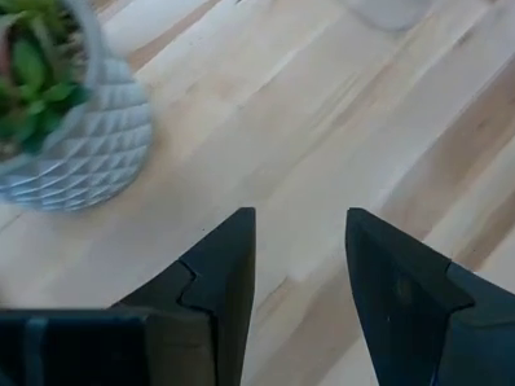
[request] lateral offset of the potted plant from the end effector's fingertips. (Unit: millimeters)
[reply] Left by 147 millimeters
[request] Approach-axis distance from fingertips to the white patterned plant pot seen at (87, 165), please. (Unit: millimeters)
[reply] 144 millimeters
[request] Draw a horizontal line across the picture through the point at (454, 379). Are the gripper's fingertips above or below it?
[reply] Above
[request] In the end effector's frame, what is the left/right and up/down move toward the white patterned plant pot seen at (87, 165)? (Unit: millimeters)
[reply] Left by 123 millimeters / down by 38 millimeters
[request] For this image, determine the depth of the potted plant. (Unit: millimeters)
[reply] 210 millimeters
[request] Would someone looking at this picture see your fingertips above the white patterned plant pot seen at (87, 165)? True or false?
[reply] False
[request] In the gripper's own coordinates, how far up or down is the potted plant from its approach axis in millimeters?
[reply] Up by 7 millimeters
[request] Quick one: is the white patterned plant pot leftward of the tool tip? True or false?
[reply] True
